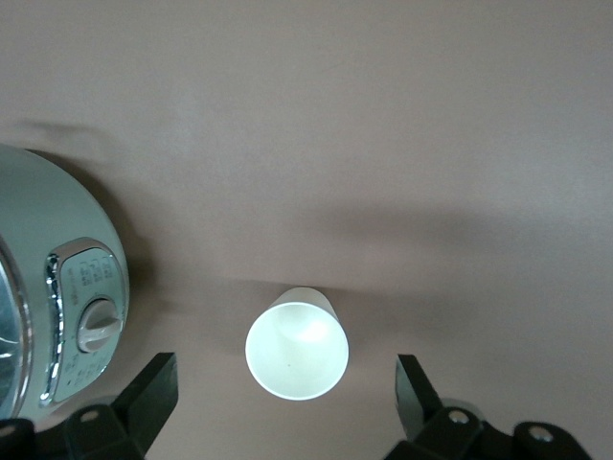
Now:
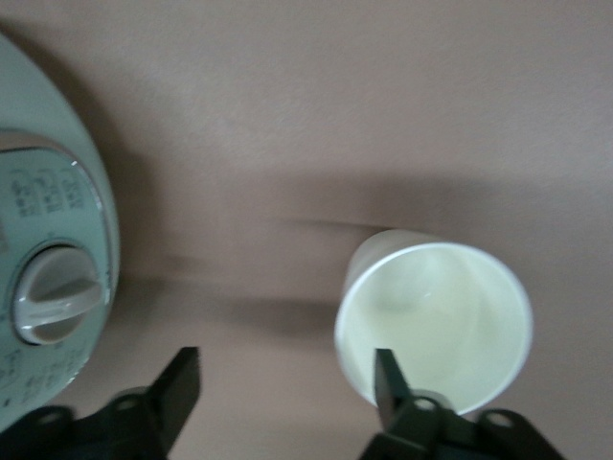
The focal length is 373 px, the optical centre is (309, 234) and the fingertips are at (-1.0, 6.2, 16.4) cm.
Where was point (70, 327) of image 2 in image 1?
[102, 343]
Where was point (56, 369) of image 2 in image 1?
[92, 367]
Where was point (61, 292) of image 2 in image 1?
[100, 324]
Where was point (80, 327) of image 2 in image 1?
[107, 343]
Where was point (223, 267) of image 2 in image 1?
[194, 308]
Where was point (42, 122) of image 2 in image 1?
[93, 230]
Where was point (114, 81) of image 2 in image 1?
[130, 193]
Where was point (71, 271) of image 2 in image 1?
[104, 313]
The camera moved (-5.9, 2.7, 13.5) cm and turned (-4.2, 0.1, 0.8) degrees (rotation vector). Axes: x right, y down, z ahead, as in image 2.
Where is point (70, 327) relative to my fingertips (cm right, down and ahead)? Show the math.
Match in image 1: (102, 343)
Lens distortion: small
Corrected for the turn = (102, 343) rotated by (4.2, -0.1, -0.8) degrees = (106, 317)
Parallax in x = 106 − 70 = 36 px
Pixels from centre = 106 − 309 = -203 px
Depth = (focal length × move right − pixels from centre × move ahead) ÷ parallax = (373 × (-5.9) − (-203) × 13.5) ÷ 36 = (-2200.7 − (-2740.5)) ÷ 36 = 539.8 ÷ 36 = 15.0 cm
Right of the camera ≈ -9.8 cm
Down from the camera ≈ 3.8 cm
Offset = (right, down, depth) − fingertips = (-9.8, 3.8, 15.0) − (-1.0, 6.2, 16.4) = (-8.8, -2.4, -1.4) cm
Between the fingers? no
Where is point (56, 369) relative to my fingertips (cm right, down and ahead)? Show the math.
Match in image 1: (92, 367)
Lens distortion: small
Corrected for the turn = (92, 367) rotated by (4.2, -0.1, -0.8) degrees = (98, 340)
Parallax in x = 98 − 56 = 42 px
Pixels from centre = 98 − 309 = -211 px
Depth = (focal length × move right − pixels from centre × move ahead) ÷ parallax = (373 × (-5.9) − (-211) × 13.5) ÷ 42 = (-2200.7 − (-2848.5)) ÷ 42 = 647.8 ÷ 42 = 15.4 cm
Right of the camera ≈ -10.6 cm
Down from the camera ≈ 5.7 cm
Offset = (right, down, depth) − fingertips = (-10.6, 5.7, 15.4) − (-1.0, 6.2, 16.4) = (-9.6, -0.5, -1.0) cm
Between the fingers? no
